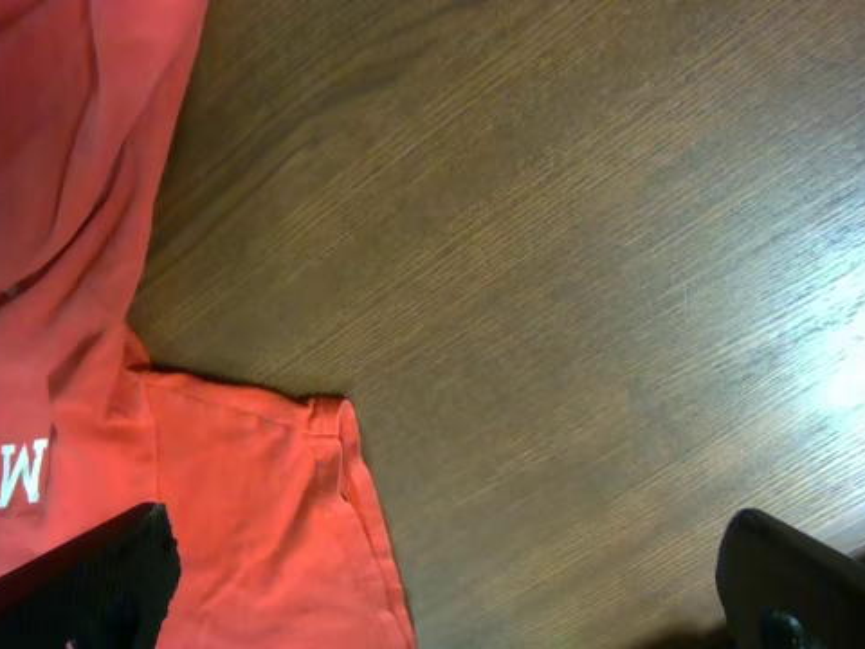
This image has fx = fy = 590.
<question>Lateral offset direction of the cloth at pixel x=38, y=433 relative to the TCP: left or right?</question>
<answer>left</answer>
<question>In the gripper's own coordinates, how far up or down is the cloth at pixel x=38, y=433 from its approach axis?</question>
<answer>down by 3.8 in</answer>
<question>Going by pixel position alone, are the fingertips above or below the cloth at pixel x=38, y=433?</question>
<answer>below</answer>
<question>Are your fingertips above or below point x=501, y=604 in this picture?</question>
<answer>above</answer>
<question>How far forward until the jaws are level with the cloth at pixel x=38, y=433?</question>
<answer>6.4 in</answer>
